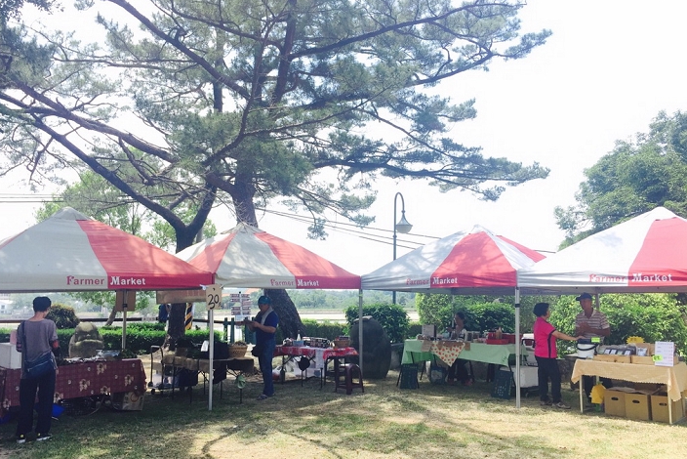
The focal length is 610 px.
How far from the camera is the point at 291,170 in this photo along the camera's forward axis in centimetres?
1140

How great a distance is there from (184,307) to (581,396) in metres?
9.16

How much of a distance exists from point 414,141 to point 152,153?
6.10 metres

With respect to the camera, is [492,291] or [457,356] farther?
[492,291]

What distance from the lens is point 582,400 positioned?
835 cm

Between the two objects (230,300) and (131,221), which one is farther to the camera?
(131,221)

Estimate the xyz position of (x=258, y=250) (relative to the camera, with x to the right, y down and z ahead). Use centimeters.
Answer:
(-143, 35, 1024)

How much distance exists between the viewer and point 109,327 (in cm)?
1926

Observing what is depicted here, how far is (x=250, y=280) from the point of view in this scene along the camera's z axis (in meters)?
9.22

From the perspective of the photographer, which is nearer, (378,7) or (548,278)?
(548,278)

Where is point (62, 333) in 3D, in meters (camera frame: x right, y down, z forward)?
(-7.78, 2.88, 16.90)

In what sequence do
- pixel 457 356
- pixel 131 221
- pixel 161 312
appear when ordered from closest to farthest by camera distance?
pixel 457 356, pixel 161 312, pixel 131 221

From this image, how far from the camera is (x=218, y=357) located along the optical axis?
9058mm

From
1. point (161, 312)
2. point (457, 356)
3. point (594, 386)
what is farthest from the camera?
point (161, 312)

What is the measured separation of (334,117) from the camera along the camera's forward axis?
496 inches

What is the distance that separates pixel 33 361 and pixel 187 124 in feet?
18.2

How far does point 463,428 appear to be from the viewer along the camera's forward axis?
7.38 meters

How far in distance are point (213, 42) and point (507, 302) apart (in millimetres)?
12210

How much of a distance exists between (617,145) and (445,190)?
62.7 feet

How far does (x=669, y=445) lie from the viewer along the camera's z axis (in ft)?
21.3

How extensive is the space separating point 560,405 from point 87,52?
37.9 feet

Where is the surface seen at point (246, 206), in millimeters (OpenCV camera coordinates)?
(-2286, -540, 14347)

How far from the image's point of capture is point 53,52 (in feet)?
33.5
